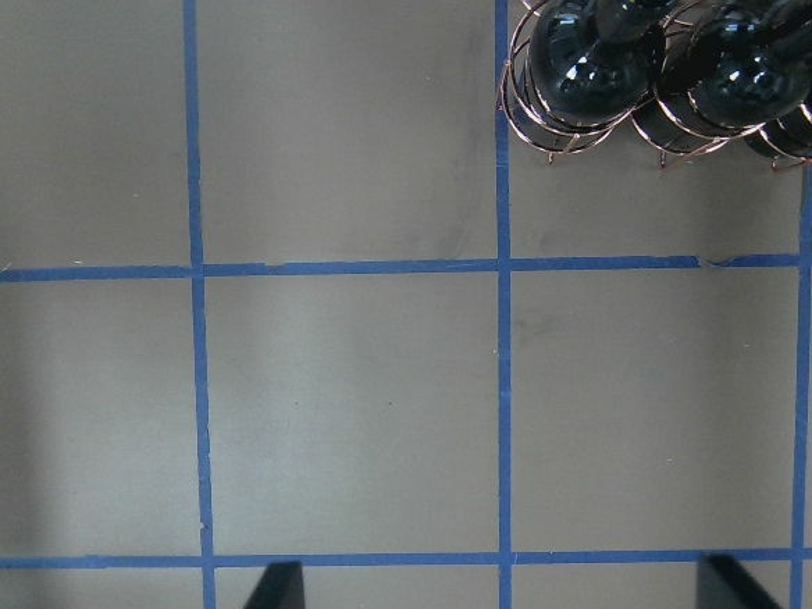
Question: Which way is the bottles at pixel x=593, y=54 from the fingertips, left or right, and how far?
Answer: 0.059 metres right

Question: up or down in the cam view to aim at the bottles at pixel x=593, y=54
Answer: up

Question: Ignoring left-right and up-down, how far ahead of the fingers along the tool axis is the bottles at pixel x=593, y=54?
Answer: 0.176 metres

